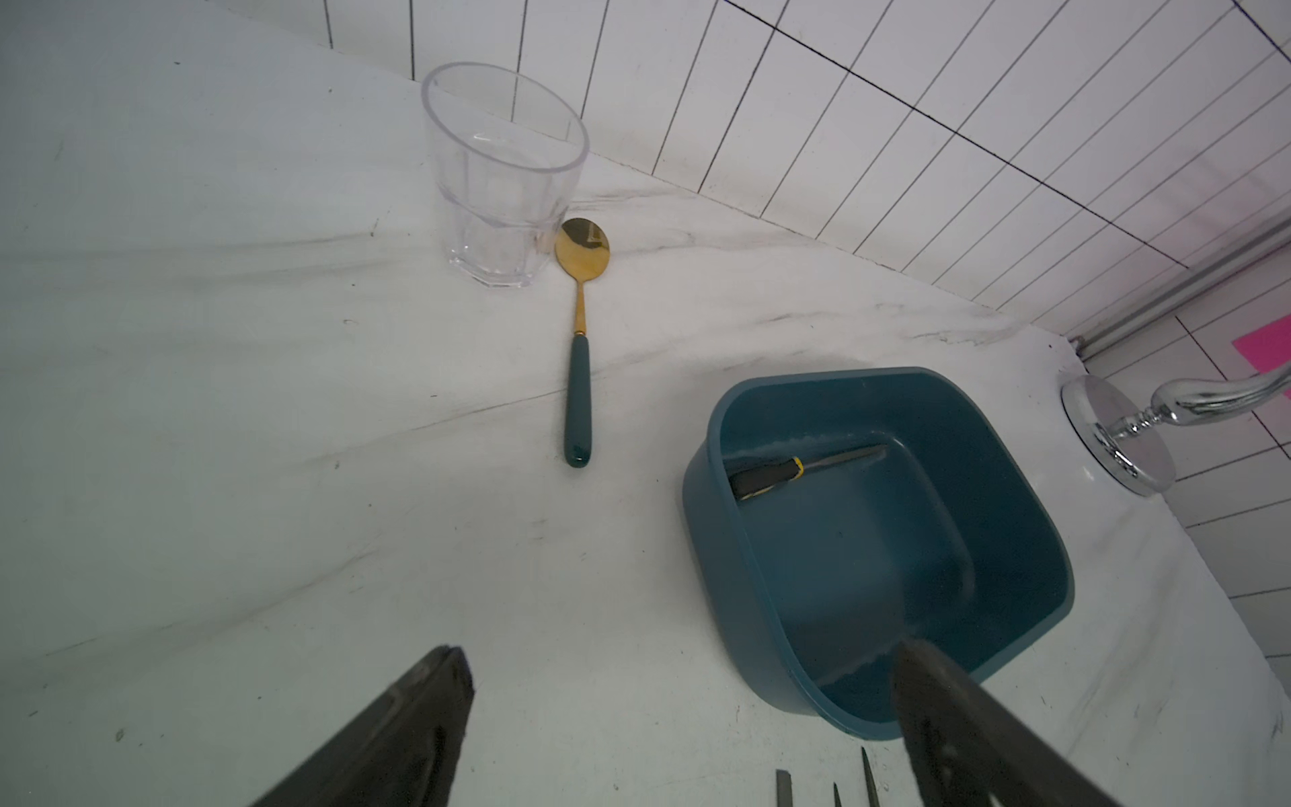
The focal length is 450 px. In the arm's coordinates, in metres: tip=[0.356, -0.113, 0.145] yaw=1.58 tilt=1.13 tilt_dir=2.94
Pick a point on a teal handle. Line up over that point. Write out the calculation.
Teal handle: pixel (580, 362)
Going straight down, the gripper lands at: (537, 705)
Offset right in the picture ~ -0.003 m
Offset up in the picture ~ 0.167 m
Picture right, in the arm's axes = (cos(yaw), sin(yaw)) = (cos(1.58), sin(1.58)) = (-0.009, 1.000)
Picture up, in the arm's axes = (-sin(yaw), cos(yaw)) = (-1.000, -0.009)
Move = offset right * picture right + offset up * picture up = -0.003 * (-0.009, 1.000) + 0.167 * (-1.000, -0.009) = (-0.167, -0.005) m
Target = tip + move = (0.356, -0.113) + (-0.167, -0.005) = (0.189, -0.118) m
Length of the move = sqrt((-0.167)**2 + (-0.005)**2) = 0.167 m
Lined up before moving (within 0.02 m)? 0.167 >= 0.02, so no
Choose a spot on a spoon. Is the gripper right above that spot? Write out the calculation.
Spoon: pixel (580, 239)
Going straight down, the gripper lands at: (537, 705)
Offset right in the picture ~ -0.018 m (measured parallel to the ground, though from here the point appears right of the landing spot)
Offset up in the picture ~ 0.261 m
Picture right, in the arm's axes = (cos(yaw), sin(yaw)) = (cos(1.58), sin(1.58)) = (-0.009, 1.000)
Picture up, in the arm's axes = (-sin(yaw), cos(yaw)) = (-1.000, -0.009)
Move = offset right * picture right + offset up * picture up = -0.018 * (-0.009, 1.000) + 0.261 * (-1.000, -0.009) = (-0.261, -0.020) m
Target = tip + move = (0.356, -0.113) + (-0.261, -0.020) = (0.095, -0.133) m
Length of the move = sqrt((-0.261)**2 + (-0.020)**2) = 0.262 m
Lined up (within 0.02 m)? 0.262 >= 0.02, so no
